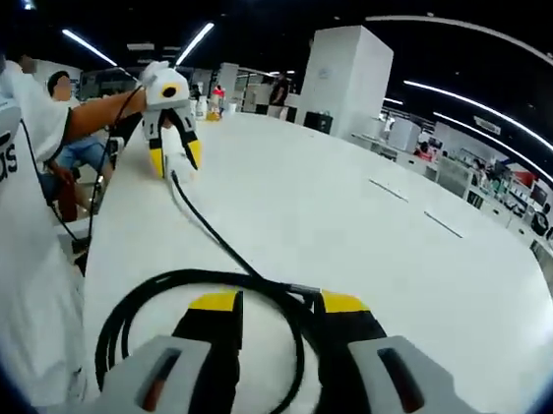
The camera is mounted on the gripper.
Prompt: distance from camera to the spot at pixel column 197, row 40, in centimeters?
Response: It's roughly 409.8 centimeters from the lens.

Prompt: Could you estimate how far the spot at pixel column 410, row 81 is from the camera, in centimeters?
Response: The camera is 364.4 centimeters from the spot at pixel column 410, row 81.

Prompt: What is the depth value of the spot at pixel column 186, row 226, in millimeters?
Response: The camera is 212 millimeters from the spot at pixel column 186, row 226.

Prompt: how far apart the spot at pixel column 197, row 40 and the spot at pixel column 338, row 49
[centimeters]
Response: ~417.0 centimeters

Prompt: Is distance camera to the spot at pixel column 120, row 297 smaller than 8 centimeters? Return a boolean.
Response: False

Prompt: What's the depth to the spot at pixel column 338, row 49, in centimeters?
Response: Depth: 252.7 centimeters.

